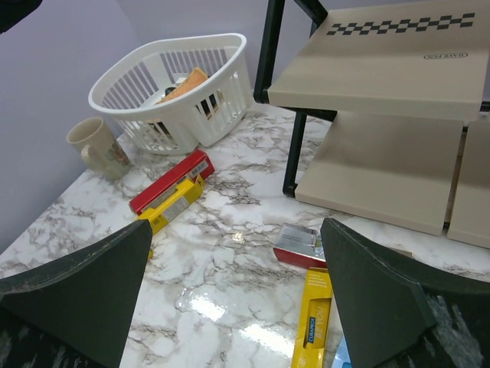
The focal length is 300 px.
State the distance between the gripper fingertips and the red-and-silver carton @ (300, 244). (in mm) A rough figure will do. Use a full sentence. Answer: The red-and-silver carton @ (300, 244) sits 317 mm from the gripper's fingertips.
